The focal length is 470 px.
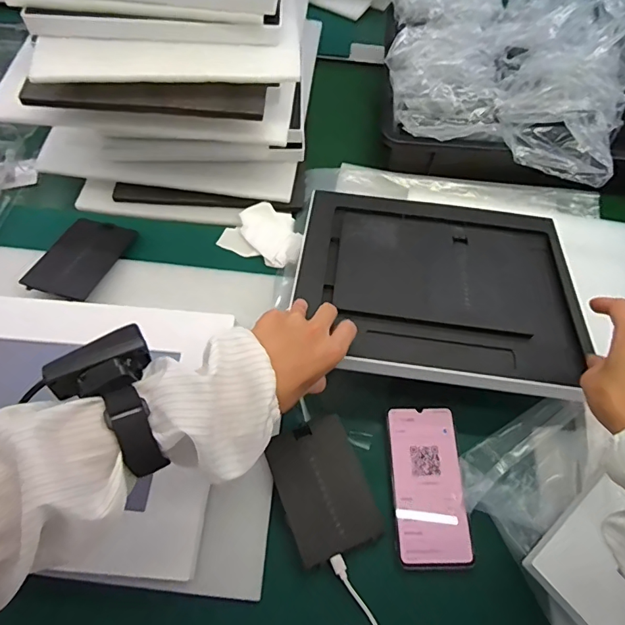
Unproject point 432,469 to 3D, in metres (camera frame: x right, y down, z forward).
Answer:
(0.116, 0.152, 0.453)

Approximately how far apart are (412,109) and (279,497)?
19.40 inches

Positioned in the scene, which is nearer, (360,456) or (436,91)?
(360,456)

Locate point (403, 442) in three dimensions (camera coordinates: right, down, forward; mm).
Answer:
(91, 130, 465)

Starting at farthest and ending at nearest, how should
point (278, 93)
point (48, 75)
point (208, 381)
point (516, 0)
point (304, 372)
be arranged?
point (516, 0) > point (278, 93) > point (48, 75) > point (304, 372) > point (208, 381)

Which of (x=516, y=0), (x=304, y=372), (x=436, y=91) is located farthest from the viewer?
(x=516, y=0)

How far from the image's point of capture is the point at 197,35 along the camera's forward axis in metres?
0.465

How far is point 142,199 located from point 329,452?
40.1 cm

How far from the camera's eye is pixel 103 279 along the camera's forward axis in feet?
1.750

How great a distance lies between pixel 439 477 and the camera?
448 millimetres

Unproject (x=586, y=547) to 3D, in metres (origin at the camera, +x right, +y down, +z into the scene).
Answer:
(0.244, 0.209, 0.416)

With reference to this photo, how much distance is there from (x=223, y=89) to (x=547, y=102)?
390mm

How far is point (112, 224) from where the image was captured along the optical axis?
579mm

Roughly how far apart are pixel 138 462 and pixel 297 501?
0.545ft

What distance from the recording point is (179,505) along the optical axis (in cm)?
41.9

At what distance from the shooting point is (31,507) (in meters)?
0.256

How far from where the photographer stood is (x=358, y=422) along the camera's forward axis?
479 millimetres

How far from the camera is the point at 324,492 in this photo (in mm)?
436

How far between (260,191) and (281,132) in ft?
0.346

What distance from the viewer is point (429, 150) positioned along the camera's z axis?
1.951ft

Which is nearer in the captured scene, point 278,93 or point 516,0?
point 278,93

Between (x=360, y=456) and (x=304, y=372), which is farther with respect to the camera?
(x=360, y=456)

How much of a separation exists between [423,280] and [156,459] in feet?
1.028
